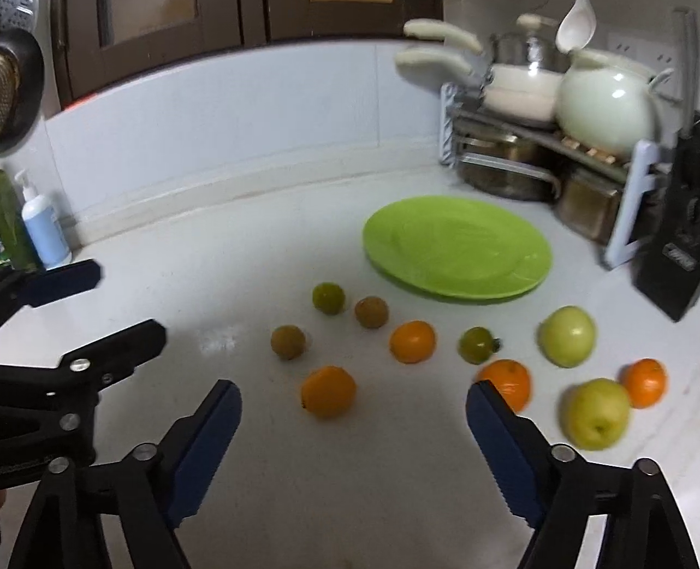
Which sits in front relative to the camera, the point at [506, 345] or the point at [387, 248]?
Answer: the point at [506, 345]
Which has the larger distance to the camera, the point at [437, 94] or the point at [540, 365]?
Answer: the point at [437, 94]
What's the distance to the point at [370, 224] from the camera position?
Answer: 40.3 cm
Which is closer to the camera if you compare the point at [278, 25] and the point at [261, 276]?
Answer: the point at [261, 276]
